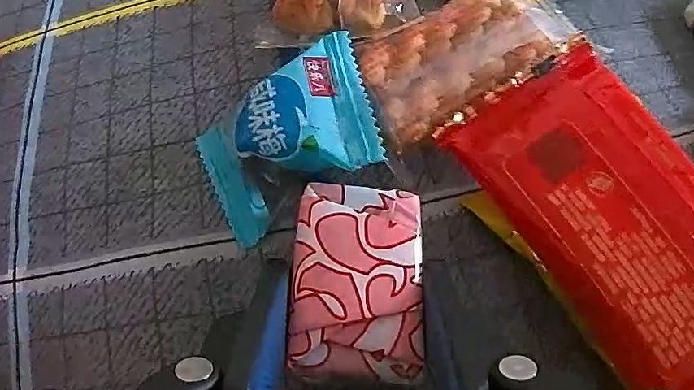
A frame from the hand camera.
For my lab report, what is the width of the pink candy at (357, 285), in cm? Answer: Approximately 2.9 cm
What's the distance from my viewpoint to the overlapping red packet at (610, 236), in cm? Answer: Approximately 11.2 cm
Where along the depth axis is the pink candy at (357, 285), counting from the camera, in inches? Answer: Approximately 4.3 in
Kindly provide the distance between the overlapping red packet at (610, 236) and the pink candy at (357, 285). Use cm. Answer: Approximately 6.4 cm
